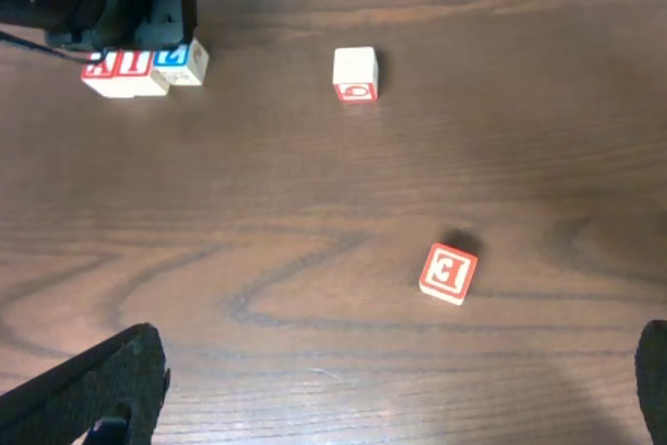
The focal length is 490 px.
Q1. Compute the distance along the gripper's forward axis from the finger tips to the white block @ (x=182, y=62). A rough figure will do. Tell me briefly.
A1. 31 cm along the approach axis.

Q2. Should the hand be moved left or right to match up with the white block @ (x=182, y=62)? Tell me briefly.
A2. The white block @ (x=182, y=62)? left.

